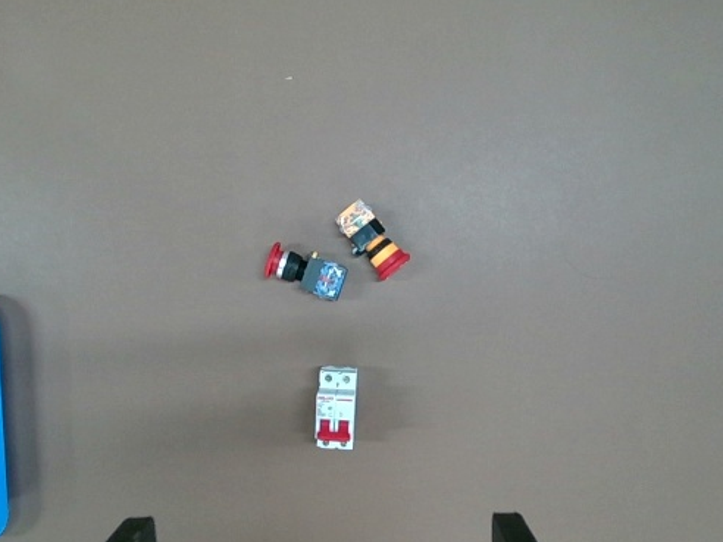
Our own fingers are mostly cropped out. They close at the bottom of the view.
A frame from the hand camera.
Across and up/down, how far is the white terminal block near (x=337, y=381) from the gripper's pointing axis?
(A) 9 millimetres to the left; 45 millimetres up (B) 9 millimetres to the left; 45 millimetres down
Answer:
B
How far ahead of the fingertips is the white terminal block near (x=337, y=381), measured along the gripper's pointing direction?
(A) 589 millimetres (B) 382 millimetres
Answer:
B
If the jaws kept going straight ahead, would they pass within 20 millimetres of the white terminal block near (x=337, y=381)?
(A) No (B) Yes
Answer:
A
